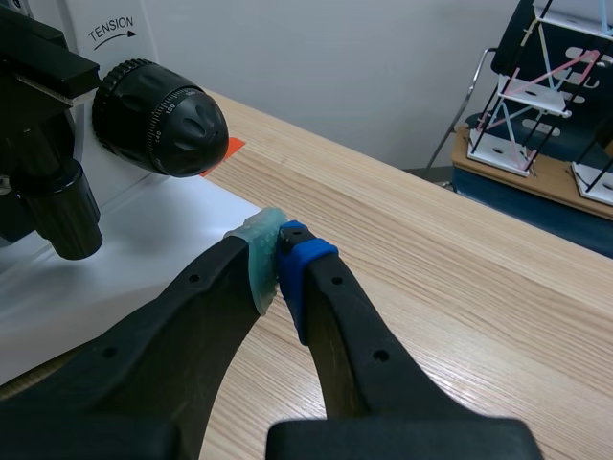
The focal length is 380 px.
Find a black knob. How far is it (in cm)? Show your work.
Pixel: (157, 120)
Endpoints: (139, 166), (183, 76)
Span in pixels = sqrt((183 - 139)^2 + (166 - 76)^2) = 100 px
Actual span ≈ 5.2 cm
Depth = focal length * actual span / span in pixels = 380 * 5.2 / 100 = 19.8 cm
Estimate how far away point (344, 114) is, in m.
1.301
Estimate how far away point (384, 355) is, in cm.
6.9
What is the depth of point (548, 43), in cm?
81.5
